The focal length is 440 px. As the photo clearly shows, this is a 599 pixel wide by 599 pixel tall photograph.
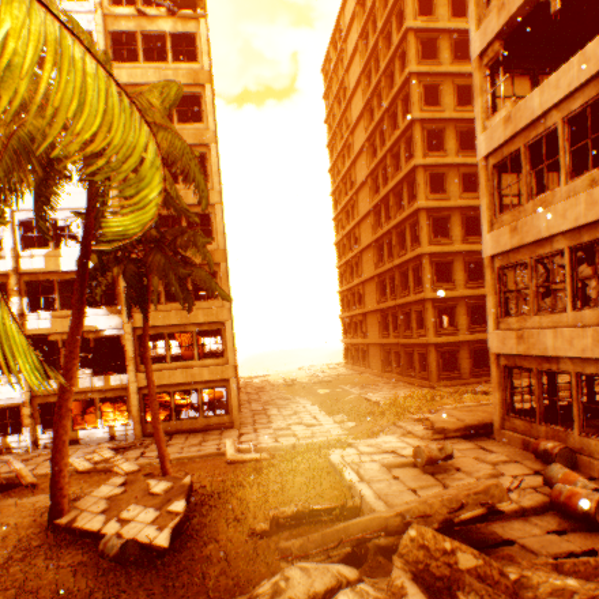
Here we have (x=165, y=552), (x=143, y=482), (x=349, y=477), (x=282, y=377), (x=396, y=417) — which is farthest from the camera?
(x=282, y=377)

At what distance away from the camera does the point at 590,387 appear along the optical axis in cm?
1376

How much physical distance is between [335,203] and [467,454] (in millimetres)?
46384

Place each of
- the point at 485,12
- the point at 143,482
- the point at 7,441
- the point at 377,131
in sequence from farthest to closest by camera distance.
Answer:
the point at 377,131
the point at 7,441
the point at 485,12
the point at 143,482

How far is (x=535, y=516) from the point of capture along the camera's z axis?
8037 millimetres

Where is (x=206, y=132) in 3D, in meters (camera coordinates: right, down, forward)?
(-4.74, -8.29, 23.49)

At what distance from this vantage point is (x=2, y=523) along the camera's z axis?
1078 centimetres

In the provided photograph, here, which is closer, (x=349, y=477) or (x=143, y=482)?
(x=349, y=477)

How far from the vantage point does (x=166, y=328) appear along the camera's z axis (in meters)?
22.3

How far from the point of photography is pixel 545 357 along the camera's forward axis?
1135cm

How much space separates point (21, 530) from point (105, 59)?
38.5 ft

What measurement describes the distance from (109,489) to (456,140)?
1202 inches

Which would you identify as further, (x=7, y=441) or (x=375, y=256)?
(x=375, y=256)

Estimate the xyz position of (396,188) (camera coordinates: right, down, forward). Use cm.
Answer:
(752, -829, 3492)

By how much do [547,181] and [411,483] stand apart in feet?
98.6

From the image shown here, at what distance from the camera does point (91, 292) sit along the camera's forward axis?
1224 cm

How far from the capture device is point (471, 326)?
30823mm

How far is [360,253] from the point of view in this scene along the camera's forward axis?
1790 inches

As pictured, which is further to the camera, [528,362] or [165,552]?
[528,362]

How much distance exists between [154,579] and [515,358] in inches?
432

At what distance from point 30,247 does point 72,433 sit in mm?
15065

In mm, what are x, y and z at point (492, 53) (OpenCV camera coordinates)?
(5607, -7010, 13654)

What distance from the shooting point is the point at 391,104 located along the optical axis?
1390 inches
